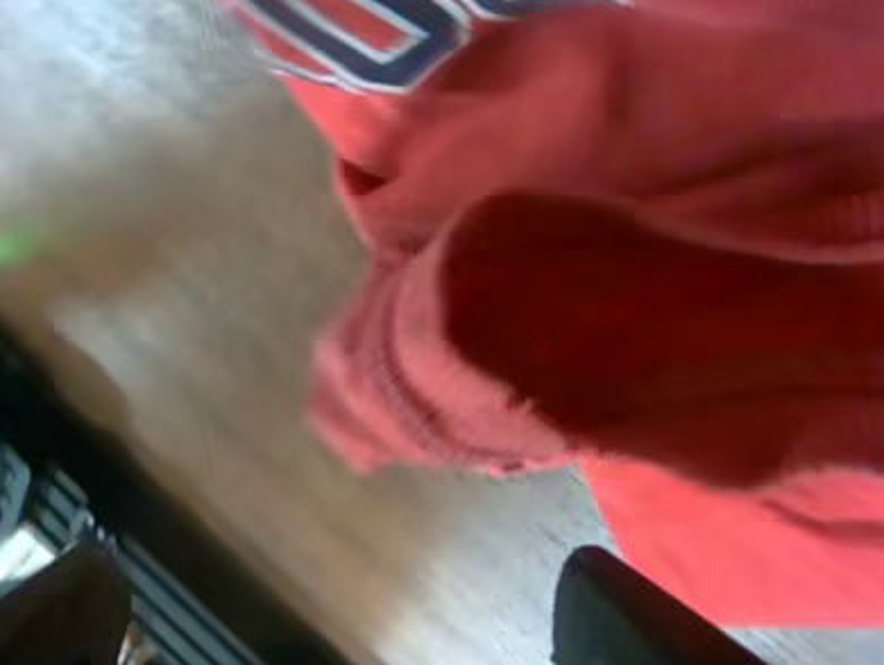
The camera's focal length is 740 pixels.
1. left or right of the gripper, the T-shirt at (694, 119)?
Right, no doubt.
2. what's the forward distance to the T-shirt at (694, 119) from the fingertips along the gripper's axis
About 30 mm along the axis.
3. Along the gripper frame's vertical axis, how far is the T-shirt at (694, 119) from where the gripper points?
Nudge it 53 mm up.
